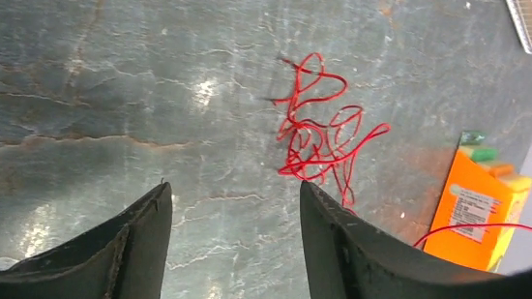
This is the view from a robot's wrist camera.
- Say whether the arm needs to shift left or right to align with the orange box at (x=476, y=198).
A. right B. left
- A.
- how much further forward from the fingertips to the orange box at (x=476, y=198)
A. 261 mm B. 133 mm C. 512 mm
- B.
